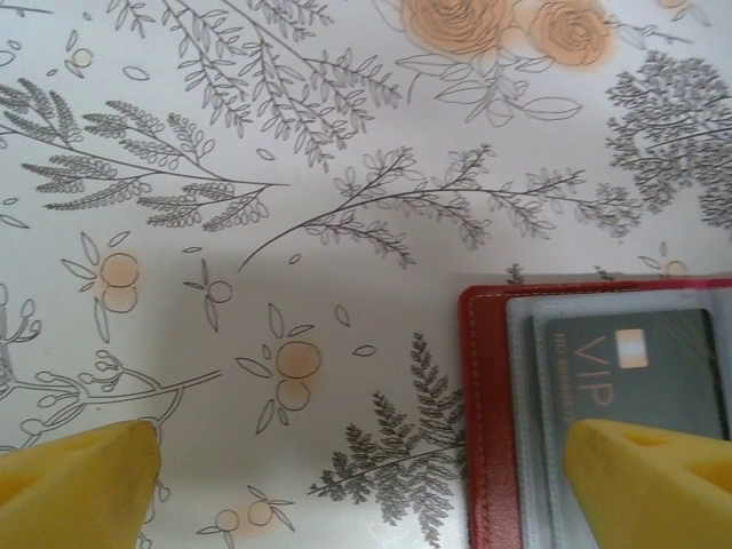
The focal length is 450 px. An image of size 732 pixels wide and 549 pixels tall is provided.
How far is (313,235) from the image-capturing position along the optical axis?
136mm

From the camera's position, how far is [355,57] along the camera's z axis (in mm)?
145

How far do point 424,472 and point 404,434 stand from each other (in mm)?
13

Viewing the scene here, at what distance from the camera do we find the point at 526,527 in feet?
0.408

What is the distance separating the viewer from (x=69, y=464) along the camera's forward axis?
0.214 feet

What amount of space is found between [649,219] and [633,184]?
0.013 meters

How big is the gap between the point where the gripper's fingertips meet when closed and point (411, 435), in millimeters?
40

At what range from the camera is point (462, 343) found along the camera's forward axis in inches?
5.22

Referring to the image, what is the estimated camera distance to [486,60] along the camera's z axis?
14.9 centimetres

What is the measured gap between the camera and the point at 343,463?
12.8cm

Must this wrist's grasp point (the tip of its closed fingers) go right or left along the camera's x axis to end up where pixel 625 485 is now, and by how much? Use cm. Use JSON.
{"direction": "right", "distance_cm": 4.5}

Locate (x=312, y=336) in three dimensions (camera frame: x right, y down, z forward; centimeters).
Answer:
(-1.7, 1.8, 13.2)

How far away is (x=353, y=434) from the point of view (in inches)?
5.09

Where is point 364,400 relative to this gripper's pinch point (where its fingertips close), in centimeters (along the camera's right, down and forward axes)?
(-0.3, 0.2, 3.7)

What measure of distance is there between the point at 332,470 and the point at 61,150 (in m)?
0.124

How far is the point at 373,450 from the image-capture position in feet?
0.424

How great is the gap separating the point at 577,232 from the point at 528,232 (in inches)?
0.65

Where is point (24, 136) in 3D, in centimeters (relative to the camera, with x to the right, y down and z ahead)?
(-10.3, -4.1, 13.1)

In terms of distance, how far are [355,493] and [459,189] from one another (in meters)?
0.097

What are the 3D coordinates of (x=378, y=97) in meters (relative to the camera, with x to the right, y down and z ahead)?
(0.003, -0.057, 0.144)

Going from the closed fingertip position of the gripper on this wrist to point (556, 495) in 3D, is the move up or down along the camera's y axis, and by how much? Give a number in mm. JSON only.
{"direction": "down", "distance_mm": 28}

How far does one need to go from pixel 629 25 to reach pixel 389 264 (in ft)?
0.404
